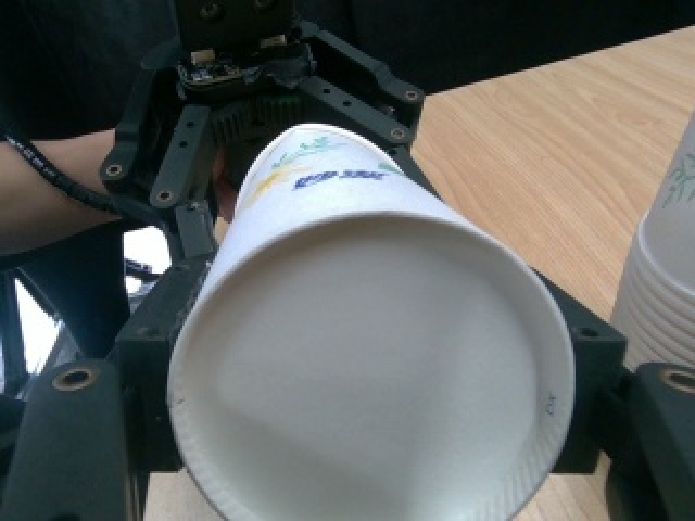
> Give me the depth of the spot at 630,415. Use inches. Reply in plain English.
Looks like 2.9 in.
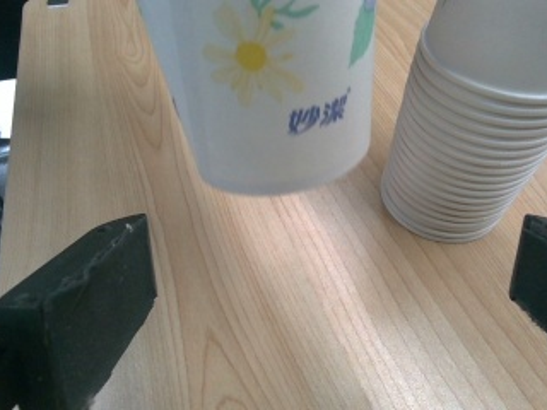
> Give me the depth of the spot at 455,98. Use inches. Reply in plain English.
Looks like 5.5 in.
